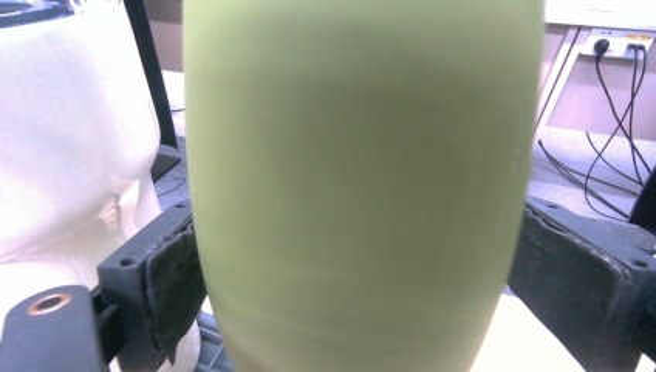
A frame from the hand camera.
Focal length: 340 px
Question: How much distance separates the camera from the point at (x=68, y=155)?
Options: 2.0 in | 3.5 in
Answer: 3.5 in

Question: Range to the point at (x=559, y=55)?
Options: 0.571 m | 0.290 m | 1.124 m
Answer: 1.124 m

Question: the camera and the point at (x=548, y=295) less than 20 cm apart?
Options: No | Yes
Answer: Yes

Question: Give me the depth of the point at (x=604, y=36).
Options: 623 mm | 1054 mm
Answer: 1054 mm

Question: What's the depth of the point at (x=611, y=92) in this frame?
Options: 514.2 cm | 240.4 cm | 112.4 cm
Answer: 112.4 cm

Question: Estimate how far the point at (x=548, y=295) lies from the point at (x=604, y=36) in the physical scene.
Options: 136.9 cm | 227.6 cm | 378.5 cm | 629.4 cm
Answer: 136.9 cm

